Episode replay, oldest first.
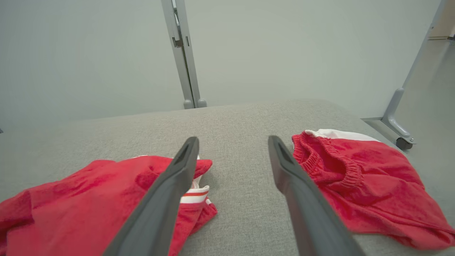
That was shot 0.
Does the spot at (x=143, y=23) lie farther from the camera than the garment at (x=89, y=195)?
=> Yes
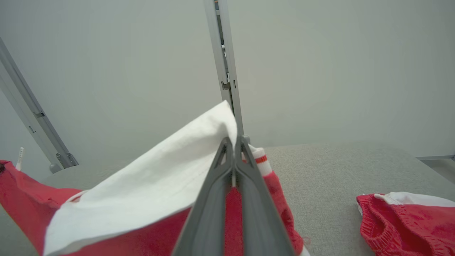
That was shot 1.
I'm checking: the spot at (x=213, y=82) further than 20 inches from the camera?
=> Yes
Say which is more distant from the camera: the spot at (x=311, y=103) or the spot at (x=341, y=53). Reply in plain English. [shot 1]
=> From the camera's viewpoint, the farther of the spot at (x=311, y=103) and the spot at (x=341, y=53) is the spot at (x=311, y=103).
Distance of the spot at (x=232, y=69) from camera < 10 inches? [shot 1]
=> No
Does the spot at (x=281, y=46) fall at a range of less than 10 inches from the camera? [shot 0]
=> No
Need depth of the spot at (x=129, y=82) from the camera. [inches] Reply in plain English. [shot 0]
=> The distance between the lens and the spot at (x=129, y=82) is 29.8 inches.
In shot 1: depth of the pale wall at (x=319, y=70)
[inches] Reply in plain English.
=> Judging by eye, the pale wall at (x=319, y=70) is 26.3 inches from the camera.
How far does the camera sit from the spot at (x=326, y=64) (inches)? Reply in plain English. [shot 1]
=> The distance between the lens and the spot at (x=326, y=64) is 25.8 inches.
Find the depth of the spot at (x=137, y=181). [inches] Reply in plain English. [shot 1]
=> The z-distance from the camera to the spot at (x=137, y=181) is 4.6 inches.
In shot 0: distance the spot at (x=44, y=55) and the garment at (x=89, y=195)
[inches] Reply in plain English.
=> The 3D distance between the spot at (x=44, y=55) and the garment at (x=89, y=195) comes to 33.4 inches.
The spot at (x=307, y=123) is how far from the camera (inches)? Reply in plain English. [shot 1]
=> Relative to the camera, the spot at (x=307, y=123) sits at a depth of 30.3 inches.
